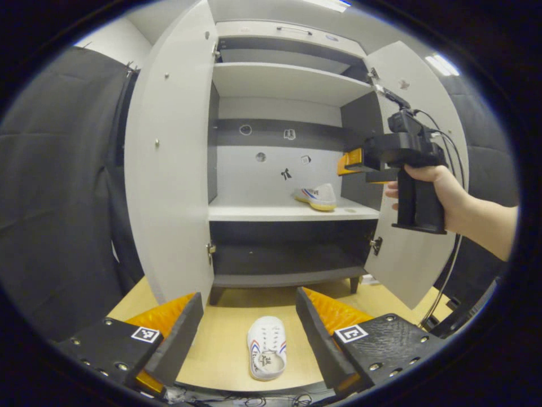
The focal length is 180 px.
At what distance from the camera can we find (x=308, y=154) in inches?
27.32

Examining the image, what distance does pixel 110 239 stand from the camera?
2.148 feet

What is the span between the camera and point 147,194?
0.155 meters

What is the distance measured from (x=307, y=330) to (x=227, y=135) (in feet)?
2.305

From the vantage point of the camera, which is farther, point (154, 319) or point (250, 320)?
point (250, 320)

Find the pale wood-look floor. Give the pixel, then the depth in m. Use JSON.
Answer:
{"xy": [226, 338], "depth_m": 0.325}

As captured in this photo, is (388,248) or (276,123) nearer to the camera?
(388,248)

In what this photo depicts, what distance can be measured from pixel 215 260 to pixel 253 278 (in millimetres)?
162

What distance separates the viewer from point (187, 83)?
216 millimetres

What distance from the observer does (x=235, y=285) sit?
0.428 metres

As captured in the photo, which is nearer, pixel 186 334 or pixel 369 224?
pixel 186 334

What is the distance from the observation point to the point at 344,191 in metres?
0.710

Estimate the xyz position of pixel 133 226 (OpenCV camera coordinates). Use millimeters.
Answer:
(-136, 26, 141)

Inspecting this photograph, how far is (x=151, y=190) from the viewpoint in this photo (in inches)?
6.43

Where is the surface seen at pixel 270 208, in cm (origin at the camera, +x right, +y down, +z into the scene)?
(-0.2, 1.5, 49.4)

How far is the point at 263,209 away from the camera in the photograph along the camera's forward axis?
1.587ft

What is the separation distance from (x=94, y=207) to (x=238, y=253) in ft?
2.567

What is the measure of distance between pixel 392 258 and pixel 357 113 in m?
0.579
